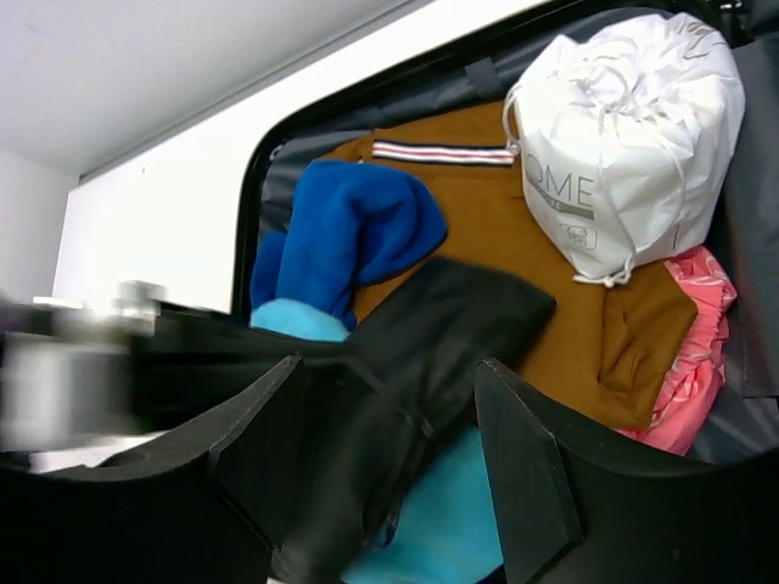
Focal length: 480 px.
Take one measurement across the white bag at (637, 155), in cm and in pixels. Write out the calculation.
True span ≈ 14.3 cm
Edges: (597, 34), (671, 255)
Span in pixels = √((671 − 597)² + (255 − 34)²) = 233 px
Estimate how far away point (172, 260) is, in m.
0.721
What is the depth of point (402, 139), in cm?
44.6
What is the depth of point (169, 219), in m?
0.752
